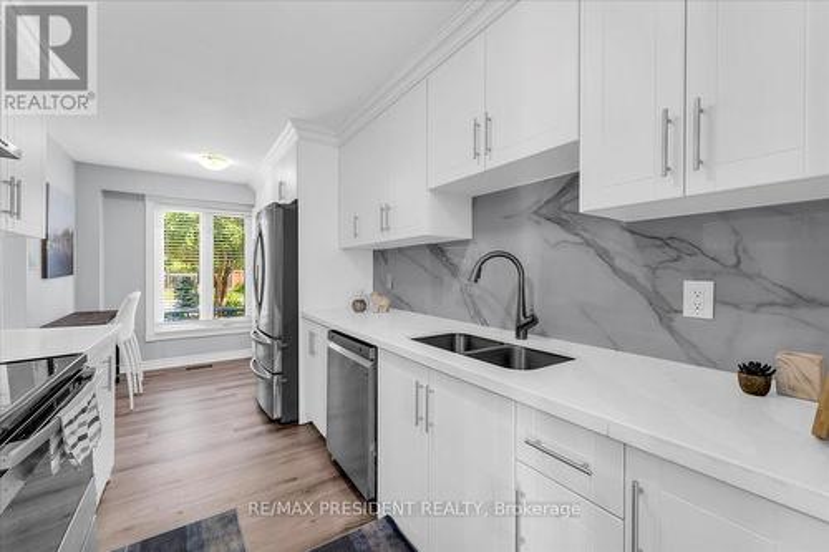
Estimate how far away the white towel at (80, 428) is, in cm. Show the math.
Edge pixels: (92, 381), (71, 464)
Physical size ≈ 27.8 cm
Size in the image = √((92 − 71)² + (464 − 381)²) = 86 px
Focal length ≈ 350 px
Depth = focal length × physical size / size in the image = 350 × 27.8 / 86 = 113.1 cm
